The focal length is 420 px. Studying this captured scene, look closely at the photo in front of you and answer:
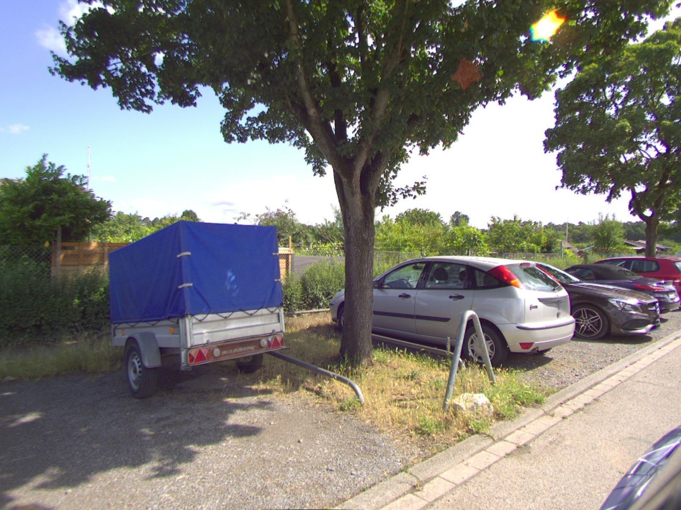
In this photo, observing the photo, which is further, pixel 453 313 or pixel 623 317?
pixel 623 317

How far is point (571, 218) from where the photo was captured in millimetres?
41005

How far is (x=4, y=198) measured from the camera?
7178mm

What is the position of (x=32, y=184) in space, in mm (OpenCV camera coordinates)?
(-5682, -1253, 7415)

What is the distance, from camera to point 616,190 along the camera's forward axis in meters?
17.4

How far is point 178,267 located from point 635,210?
19.8 m

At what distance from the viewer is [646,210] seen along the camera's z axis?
1622 cm

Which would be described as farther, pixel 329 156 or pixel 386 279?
pixel 386 279

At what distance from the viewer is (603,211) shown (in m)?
41.9

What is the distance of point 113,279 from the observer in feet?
16.8

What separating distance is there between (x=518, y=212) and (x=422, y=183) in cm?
3139

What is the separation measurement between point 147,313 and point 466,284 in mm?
4168

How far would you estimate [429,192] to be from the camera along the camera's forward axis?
5663 mm

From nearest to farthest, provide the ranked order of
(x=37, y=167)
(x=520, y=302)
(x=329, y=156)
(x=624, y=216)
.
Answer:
(x=329, y=156) → (x=520, y=302) → (x=37, y=167) → (x=624, y=216)

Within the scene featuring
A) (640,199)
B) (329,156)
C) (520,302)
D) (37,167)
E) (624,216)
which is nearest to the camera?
(329,156)

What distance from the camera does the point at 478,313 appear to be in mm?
5835

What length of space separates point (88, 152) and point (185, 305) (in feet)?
57.0

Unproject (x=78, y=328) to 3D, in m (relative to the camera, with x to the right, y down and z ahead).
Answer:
(-4.74, 1.28, 7.35)

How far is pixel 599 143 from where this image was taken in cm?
1534

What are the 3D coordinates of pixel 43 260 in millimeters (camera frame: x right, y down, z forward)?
(-6133, 110, 8346)

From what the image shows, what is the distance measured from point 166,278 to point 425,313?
155 inches

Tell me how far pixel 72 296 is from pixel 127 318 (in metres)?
3.20

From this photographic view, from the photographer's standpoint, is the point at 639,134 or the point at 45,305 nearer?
the point at 45,305
